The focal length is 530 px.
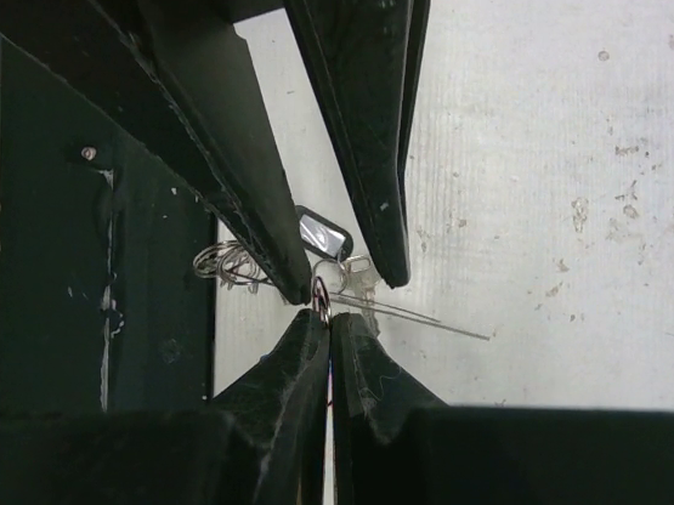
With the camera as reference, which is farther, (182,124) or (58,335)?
(58,335)

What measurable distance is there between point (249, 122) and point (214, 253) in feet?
0.704

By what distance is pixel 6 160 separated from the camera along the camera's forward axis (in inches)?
12.89

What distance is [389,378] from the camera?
0.092 m

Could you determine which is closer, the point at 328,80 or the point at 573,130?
the point at 328,80

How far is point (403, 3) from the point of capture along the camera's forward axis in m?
0.084

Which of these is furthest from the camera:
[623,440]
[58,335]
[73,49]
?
[58,335]

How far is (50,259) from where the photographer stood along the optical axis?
0.327 metres

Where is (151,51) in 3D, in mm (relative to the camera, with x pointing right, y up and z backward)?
(-31, 33, -87)

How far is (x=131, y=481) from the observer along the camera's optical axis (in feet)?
0.104

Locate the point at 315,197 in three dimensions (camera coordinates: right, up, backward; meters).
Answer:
(-0.014, 0.034, -0.329)

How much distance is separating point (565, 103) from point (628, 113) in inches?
1.60

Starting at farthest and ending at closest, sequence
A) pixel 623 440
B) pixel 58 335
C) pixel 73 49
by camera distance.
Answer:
pixel 58 335, pixel 73 49, pixel 623 440

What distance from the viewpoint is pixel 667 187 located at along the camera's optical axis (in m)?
0.329

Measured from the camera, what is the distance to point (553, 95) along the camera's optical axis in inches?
12.96

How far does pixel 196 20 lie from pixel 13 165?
0.280 metres

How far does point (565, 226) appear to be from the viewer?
32.9cm

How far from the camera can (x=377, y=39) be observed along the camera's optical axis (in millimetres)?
87

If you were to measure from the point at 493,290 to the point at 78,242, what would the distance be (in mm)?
260

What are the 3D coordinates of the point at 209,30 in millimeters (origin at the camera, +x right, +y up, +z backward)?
(-28, 49, -116)

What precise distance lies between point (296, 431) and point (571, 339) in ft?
0.945

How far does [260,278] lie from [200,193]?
219mm
